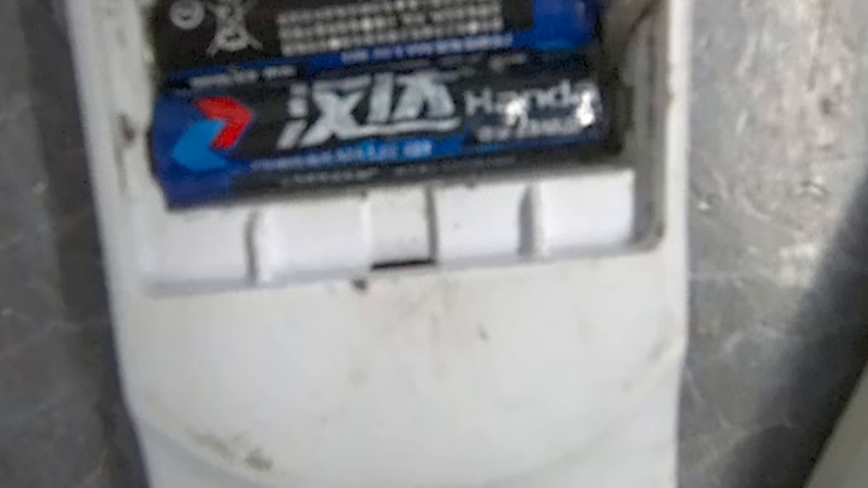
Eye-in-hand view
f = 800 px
Give an estimate of the overall length of the battery at [500, 109]. Answer in centimetres. Tell me briefly. Roughly 4.2 cm at its longest.
